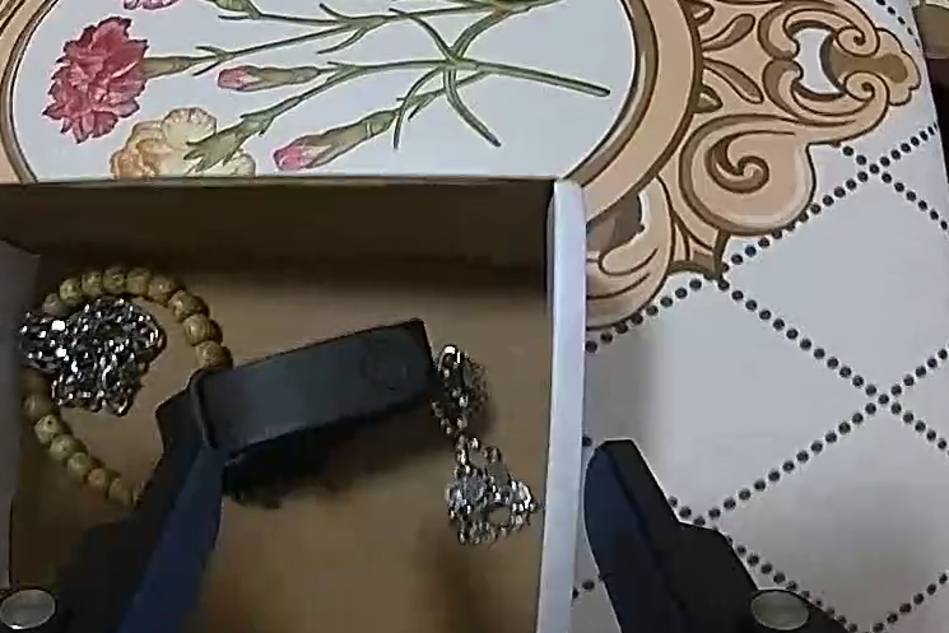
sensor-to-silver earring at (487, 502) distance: 0.20 metres
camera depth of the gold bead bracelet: 0.22 metres
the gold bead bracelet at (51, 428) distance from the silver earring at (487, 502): 0.13 metres
